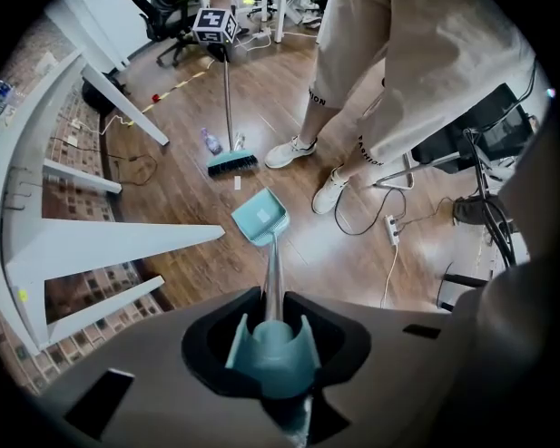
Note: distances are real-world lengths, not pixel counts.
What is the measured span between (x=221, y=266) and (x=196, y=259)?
0.143 meters

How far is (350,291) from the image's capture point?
0.745 metres

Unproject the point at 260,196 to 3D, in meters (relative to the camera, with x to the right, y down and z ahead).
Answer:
(-0.100, -0.145, 0.700)

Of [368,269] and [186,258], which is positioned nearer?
[186,258]

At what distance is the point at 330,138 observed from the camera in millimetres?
751

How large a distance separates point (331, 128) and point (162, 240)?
102.7cm

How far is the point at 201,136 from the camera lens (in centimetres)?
67.3

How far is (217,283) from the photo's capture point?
0.671m

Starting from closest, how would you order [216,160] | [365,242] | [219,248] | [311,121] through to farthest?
1. [311,121]
2. [216,160]
3. [219,248]
4. [365,242]

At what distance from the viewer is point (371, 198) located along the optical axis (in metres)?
0.770

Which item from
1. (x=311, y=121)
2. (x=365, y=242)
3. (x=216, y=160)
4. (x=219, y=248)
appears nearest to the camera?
(x=311, y=121)

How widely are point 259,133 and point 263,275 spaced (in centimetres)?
80.4

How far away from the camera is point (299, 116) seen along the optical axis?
734 mm

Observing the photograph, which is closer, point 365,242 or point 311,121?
point 311,121

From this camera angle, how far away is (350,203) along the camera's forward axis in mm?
753

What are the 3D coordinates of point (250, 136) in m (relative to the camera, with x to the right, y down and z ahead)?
(-0.168, -0.511, 0.703)

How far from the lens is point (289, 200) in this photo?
71.7 centimetres

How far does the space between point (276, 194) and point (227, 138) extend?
17.79 inches

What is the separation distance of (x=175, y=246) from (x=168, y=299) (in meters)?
0.673

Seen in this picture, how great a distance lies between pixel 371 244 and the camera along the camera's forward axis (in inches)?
30.06

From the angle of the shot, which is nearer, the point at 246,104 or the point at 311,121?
the point at 311,121

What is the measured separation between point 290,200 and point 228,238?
0.386m

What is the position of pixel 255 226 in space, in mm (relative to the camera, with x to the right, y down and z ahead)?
(-126, 12, 693)
